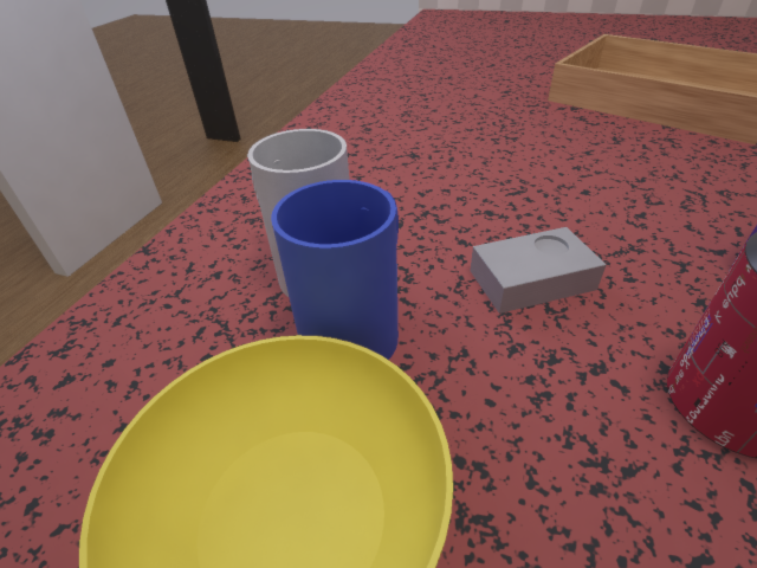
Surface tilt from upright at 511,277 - 90 degrees
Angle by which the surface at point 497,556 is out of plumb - 90 degrees
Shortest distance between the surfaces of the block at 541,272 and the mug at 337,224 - 6.4 centimetres
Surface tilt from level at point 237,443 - 38 degrees
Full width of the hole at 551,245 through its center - 2.6 centimetres
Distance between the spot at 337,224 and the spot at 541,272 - 15.3 centimetres
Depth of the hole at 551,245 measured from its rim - 0.4 centimetres
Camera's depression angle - 41 degrees
